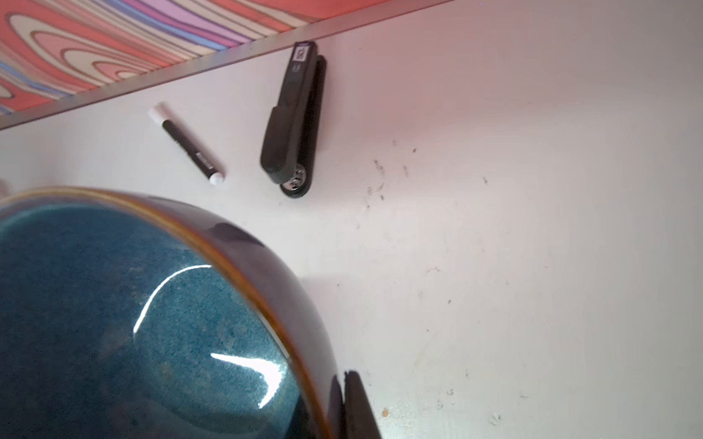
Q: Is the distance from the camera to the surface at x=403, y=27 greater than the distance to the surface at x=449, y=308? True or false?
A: True
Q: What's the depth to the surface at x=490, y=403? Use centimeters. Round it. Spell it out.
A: Twenty-five centimetres
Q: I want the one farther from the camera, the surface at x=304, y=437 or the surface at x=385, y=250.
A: The surface at x=385, y=250
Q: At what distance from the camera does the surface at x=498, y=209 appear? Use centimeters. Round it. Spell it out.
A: Twenty-seven centimetres
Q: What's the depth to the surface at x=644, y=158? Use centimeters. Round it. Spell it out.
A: Twenty-six centimetres
